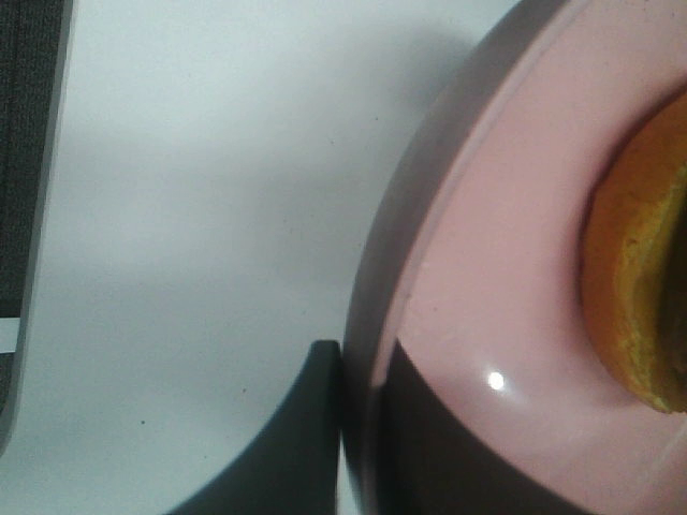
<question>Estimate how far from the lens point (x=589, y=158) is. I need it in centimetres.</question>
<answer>Close to 12.3 centimetres.</answer>
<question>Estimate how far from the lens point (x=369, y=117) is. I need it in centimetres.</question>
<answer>Close to 22.6 centimetres.</answer>
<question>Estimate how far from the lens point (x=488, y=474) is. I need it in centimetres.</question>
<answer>Close to 7.0 centimetres.</answer>
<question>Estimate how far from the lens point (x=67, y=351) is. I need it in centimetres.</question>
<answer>Close to 18.8 centimetres.</answer>
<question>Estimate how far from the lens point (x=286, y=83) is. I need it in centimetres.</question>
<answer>Close to 20.1 centimetres.</answer>
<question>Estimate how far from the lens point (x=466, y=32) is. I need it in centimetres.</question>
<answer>Close to 24.3 centimetres.</answer>
